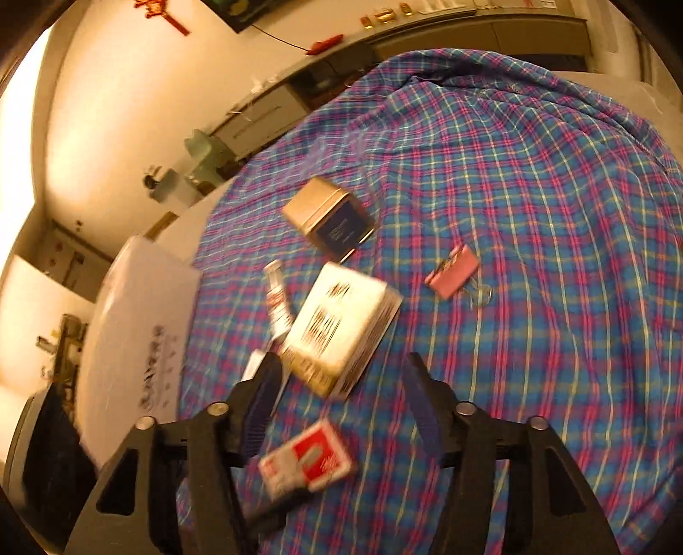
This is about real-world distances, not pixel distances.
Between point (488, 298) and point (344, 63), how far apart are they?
1643mm

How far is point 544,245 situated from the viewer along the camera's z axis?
12.8cm

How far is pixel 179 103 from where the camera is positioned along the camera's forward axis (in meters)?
1.305

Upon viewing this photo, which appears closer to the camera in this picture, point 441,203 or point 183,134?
point 441,203

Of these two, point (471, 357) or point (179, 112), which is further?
point (179, 112)

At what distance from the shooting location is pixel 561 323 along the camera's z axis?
102 mm

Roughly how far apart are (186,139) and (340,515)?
232.8 centimetres

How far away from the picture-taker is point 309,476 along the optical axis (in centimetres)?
13.0

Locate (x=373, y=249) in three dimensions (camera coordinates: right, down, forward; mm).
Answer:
(25, -31, 201)

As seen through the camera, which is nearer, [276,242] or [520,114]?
[520,114]

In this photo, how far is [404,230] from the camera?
7.06 inches

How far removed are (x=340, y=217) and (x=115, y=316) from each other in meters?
0.259

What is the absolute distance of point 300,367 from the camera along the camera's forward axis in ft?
0.520

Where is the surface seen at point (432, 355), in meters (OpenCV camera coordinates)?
(0.052, 0.038, 0.141)

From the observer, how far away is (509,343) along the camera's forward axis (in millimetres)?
110

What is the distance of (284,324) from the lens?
0.202m

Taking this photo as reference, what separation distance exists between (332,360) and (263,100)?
148.7 cm

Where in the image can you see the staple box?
(306, 470)
